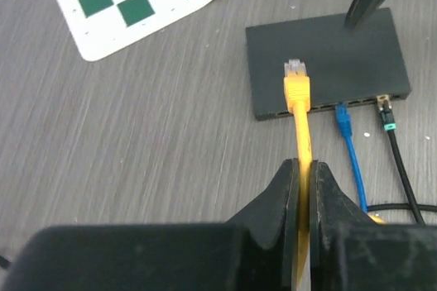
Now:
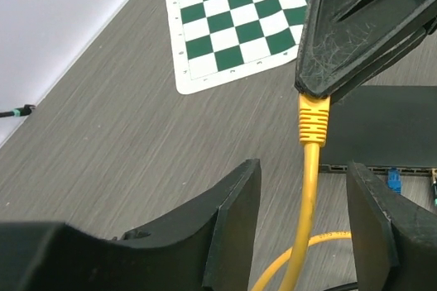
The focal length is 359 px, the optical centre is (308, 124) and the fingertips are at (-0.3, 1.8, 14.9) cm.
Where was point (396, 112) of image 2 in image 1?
[333, 43]
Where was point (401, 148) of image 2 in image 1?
[345, 81]
